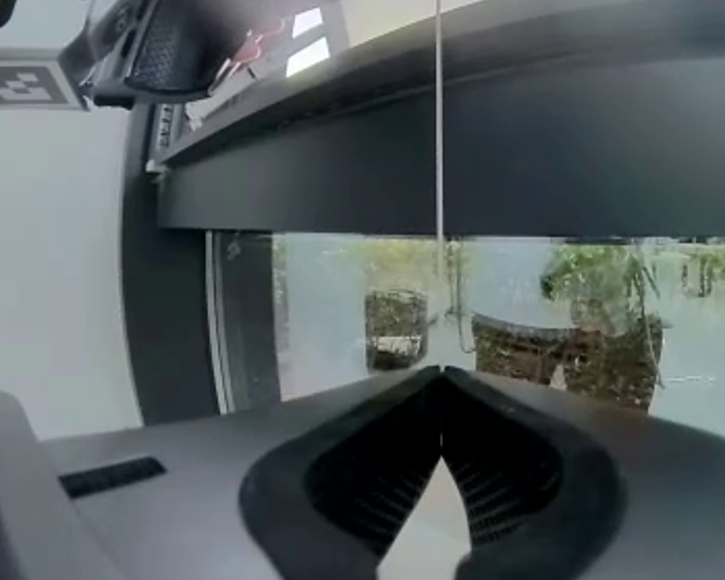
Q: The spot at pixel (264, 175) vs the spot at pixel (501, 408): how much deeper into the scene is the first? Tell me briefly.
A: Close to 12.6 cm.
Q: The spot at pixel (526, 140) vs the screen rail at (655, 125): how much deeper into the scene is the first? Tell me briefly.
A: Close to 3.1 cm.
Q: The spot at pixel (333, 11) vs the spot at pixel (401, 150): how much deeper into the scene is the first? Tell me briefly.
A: Close to 32.7 cm.
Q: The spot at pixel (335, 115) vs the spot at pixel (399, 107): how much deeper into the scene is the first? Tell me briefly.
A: Close to 2.8 cm.
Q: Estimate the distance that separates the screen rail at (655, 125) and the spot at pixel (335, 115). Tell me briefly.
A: ~14.8 cm
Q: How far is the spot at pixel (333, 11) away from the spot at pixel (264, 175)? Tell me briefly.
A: Just about 50.0 cm.
